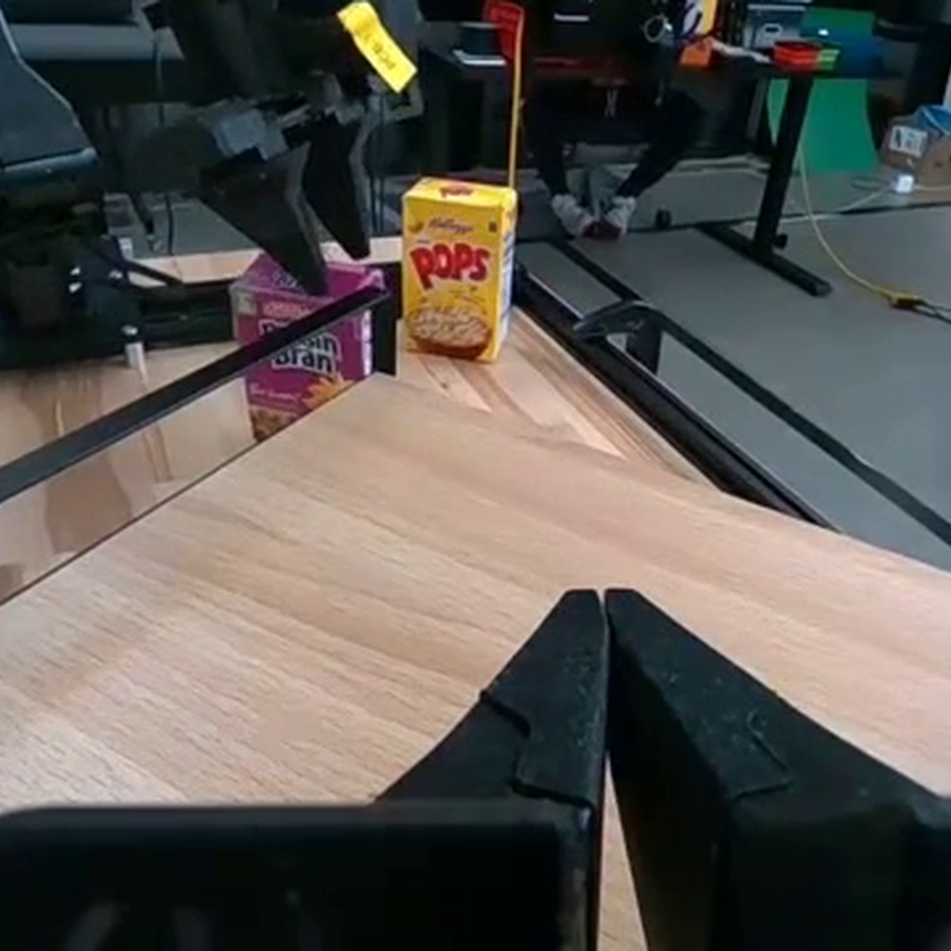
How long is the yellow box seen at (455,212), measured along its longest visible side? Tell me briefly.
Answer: I make the yellow box seen at (455,212) about 4.9 inches.
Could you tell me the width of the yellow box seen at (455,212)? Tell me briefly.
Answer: 3.2 inches, roughly.
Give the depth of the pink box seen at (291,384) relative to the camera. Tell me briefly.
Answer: 19.2 inches, roughly.
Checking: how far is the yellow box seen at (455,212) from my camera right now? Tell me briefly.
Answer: That's 23.6 inches.
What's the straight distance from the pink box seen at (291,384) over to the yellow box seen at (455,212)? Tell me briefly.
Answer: Best guess: 7.5 inches.
